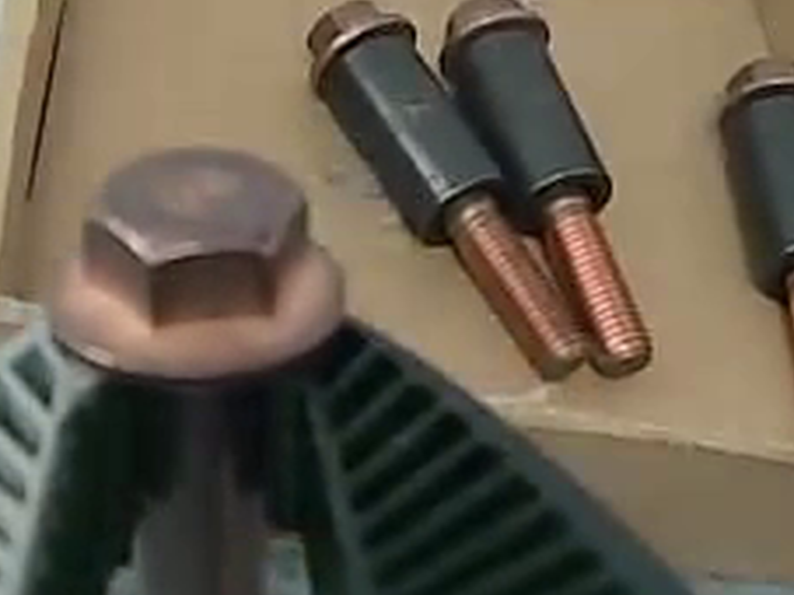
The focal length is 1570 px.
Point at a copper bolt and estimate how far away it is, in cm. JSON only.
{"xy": [491, 250], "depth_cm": 25.4}
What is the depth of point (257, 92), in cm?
28.1
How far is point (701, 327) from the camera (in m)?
0.263
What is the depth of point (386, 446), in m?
0.103
